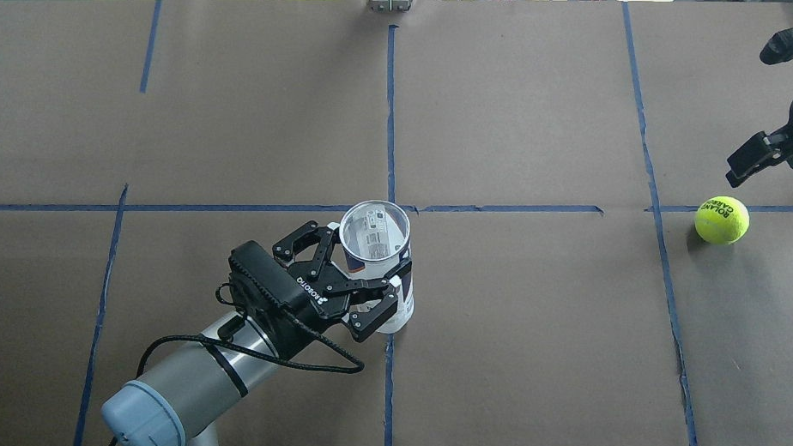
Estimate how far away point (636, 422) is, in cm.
79.0
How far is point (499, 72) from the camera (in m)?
0.99
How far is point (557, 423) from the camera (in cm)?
79.0
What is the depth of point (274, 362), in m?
0.58
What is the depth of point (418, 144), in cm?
94.0
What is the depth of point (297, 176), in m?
0.92
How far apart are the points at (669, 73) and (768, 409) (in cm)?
54.8
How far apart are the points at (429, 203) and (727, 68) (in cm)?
55.3
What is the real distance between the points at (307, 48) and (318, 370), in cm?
54.6
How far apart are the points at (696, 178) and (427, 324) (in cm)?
47.8
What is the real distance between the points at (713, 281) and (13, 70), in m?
1.14
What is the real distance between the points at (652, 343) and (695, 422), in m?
0.11
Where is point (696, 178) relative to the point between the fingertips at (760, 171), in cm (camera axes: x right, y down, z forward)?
-1.8, -1.3, 13.7
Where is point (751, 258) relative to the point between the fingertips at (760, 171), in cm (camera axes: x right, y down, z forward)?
3.5, 11.2, 8.3
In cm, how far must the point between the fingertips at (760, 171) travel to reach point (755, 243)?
14.4
